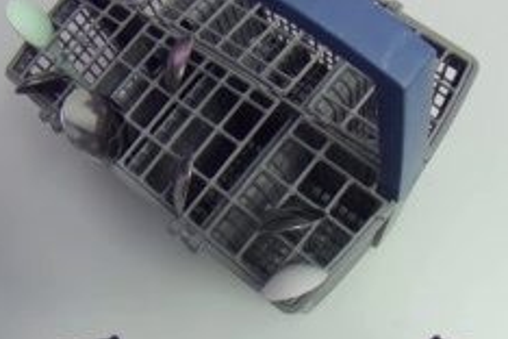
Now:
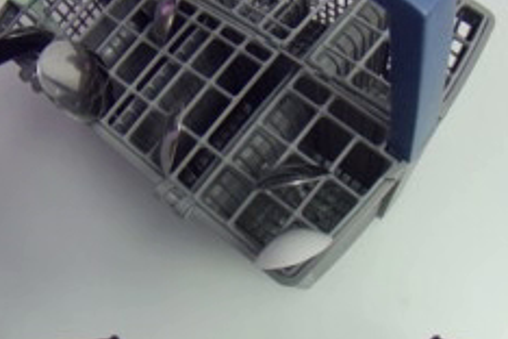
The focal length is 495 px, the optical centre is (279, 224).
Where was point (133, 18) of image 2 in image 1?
[146, 64]
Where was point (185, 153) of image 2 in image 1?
[196, 193]
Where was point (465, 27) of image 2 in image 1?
[452, 71]
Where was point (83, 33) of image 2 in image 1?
[99, 76]
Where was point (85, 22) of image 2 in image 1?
[101, 66]
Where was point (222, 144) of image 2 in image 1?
[229, 185]
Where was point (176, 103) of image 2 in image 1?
[188, 147]
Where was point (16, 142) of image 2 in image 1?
[31, 172]
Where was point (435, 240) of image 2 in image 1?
[427, 266]
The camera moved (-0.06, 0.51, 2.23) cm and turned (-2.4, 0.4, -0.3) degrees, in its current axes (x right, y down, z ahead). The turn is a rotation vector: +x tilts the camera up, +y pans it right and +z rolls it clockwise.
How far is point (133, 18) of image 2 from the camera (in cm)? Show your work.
Match in image 1: (146, 64)
Lens distortion: too large to triangulate
Estimated depth: about 21.3 cm
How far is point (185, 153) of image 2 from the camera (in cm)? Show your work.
Match in image 1: (196, 193)
Lens distortion: small
Corrected for the turn = (196, 193) rotated by (2.4, -0.4, 0.3) degrees = (192, 172)
Disparity in y = 172 - 153 = 19 px
Pixels from centre = 172 - 224 = -52 px
Depth = (focal length * move down - pixels from centre * move ahead) / disparity = (495 * 0.51 - (-52) * 2.23) / 19 = (252.45 - (-115.96)) / 19 = 368.41 / 19 = 19.4 cm
